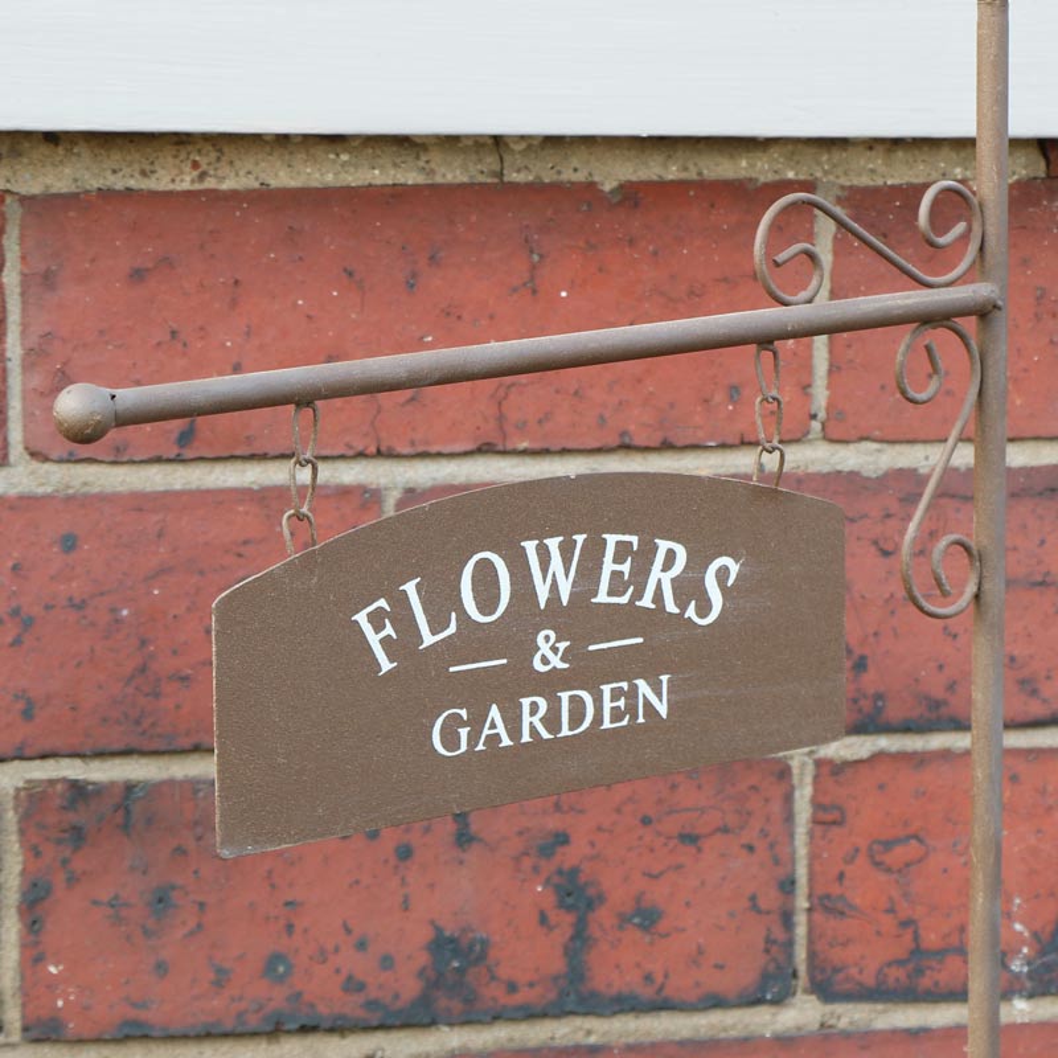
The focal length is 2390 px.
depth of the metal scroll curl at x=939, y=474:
0.604 metres
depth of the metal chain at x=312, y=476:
0.548 metres
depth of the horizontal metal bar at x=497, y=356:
0.564 metres
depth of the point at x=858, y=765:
0.723 metres
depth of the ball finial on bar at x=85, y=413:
0.529 metres
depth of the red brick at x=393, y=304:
0.688 metres
